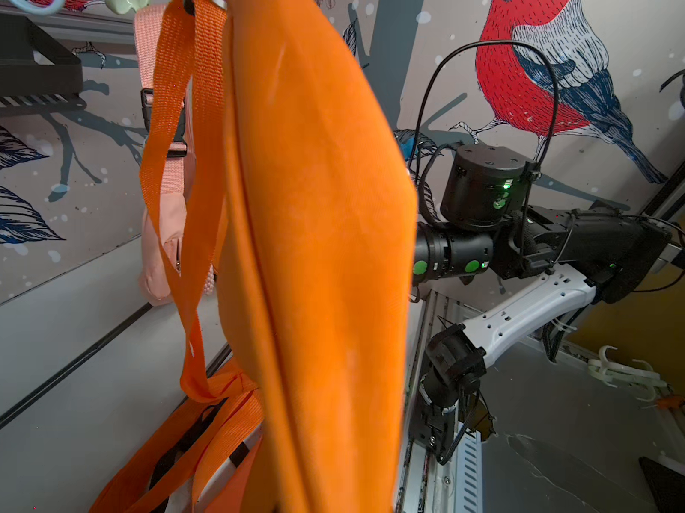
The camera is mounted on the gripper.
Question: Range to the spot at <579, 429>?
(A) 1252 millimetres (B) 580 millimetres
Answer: B

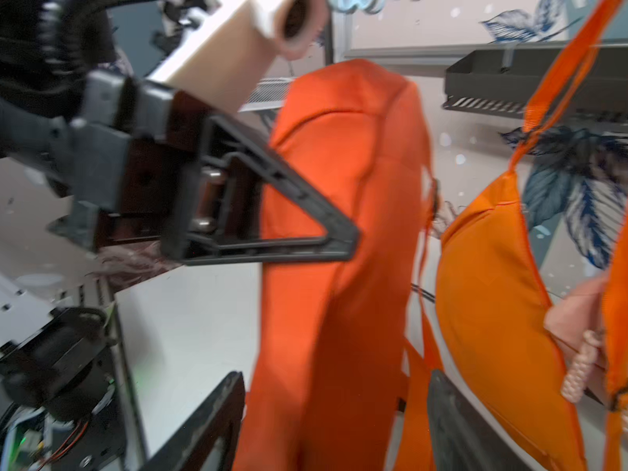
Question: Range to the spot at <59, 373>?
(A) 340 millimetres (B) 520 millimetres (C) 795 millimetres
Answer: A

